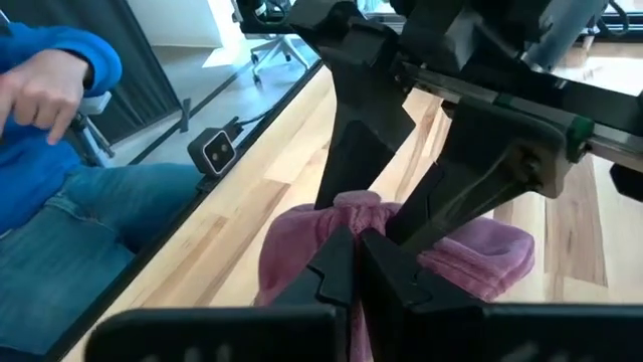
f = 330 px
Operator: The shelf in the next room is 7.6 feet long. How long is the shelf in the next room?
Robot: The shelf in the next room is 7.6 feet long.
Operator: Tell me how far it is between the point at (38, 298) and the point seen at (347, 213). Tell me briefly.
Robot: Around 65.7cm, point to point.
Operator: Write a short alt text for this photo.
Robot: Black robot grippers hold a bunched-up pink cloth above a wooden table while a person in blue sits nearby.
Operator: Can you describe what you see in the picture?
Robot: Black gripper fingers are around a crumpled pink cloth at a wooden tabletop, with a person in a blue top and jeans sitting at the left and a small square device mounted on the table's edge.
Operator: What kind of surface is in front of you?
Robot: It is a light wooden tabletop with a pattern of lighter and darker strips.
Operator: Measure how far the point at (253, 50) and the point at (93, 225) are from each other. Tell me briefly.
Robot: roughly 241.6cm
